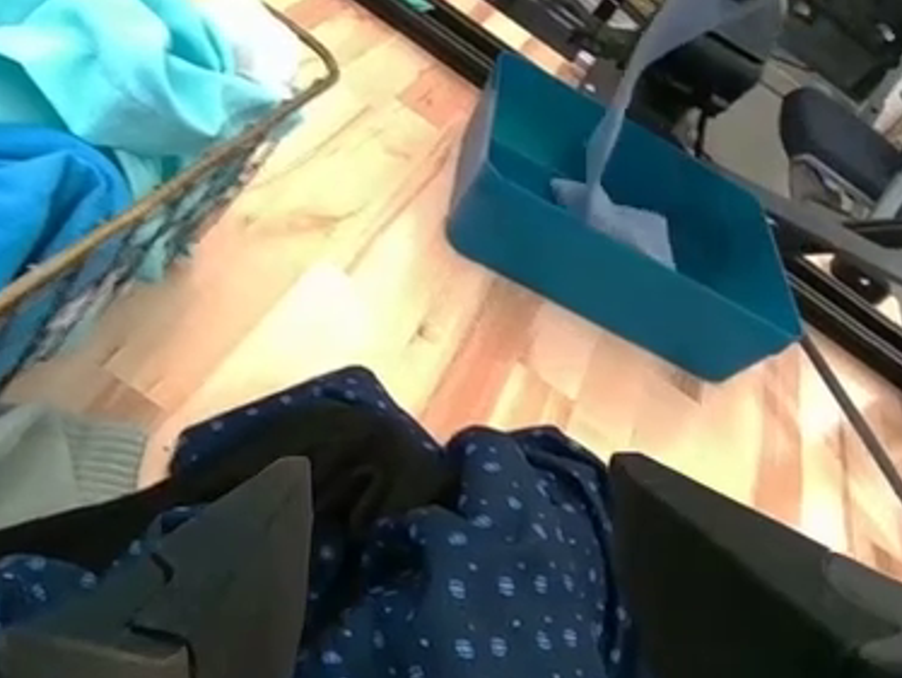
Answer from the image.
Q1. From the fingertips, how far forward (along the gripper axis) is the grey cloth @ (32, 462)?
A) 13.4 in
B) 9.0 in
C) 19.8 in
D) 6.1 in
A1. D

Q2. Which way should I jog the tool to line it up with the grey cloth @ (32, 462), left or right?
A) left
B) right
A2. A

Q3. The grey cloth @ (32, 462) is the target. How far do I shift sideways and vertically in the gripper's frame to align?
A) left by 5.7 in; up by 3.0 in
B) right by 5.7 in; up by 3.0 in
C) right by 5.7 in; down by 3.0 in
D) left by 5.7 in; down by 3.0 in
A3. D

